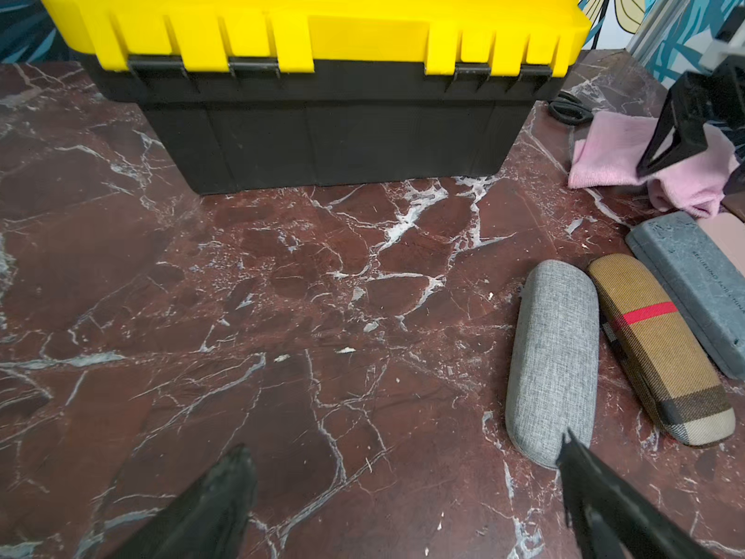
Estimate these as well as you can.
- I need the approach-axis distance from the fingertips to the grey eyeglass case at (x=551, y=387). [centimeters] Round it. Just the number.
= 11
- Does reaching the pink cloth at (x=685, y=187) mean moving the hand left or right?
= right
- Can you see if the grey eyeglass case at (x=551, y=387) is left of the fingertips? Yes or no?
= No
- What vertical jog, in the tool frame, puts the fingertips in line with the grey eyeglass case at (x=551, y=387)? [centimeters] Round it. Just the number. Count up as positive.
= -8
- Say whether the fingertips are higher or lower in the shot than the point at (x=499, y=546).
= Higher
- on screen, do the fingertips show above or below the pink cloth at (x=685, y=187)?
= Below
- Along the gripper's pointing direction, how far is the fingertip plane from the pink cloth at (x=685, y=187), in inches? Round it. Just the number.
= 11
